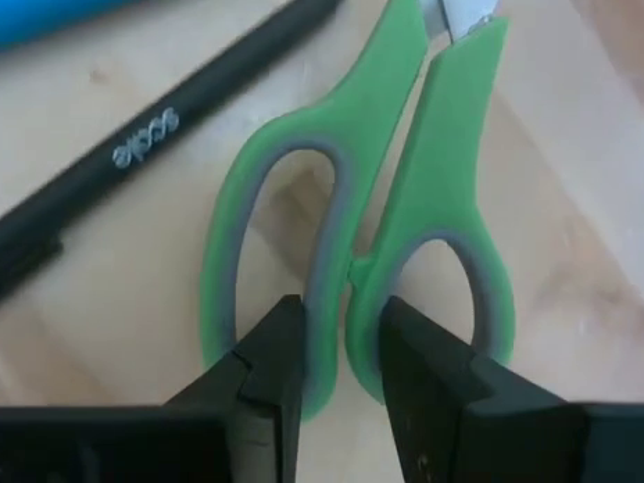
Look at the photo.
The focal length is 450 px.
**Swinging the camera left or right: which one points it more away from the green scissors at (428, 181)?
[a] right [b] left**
b

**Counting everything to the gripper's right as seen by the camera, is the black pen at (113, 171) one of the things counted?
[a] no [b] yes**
a

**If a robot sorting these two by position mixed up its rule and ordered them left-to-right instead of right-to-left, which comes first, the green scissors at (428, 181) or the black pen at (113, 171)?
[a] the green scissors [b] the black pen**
b

